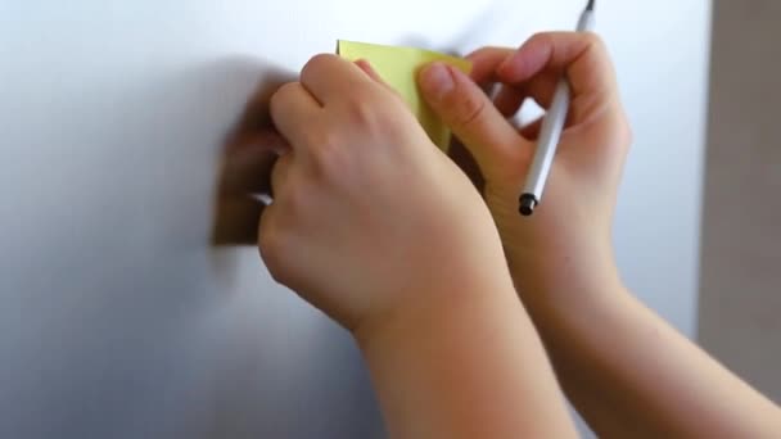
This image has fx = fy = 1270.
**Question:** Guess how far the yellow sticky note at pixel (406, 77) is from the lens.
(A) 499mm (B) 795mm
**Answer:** A

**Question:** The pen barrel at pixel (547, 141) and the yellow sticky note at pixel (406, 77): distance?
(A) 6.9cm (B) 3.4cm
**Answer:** A

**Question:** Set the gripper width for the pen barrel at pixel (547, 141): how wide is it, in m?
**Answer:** 0.008m

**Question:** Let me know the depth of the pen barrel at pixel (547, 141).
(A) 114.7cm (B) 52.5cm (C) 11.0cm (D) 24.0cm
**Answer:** B

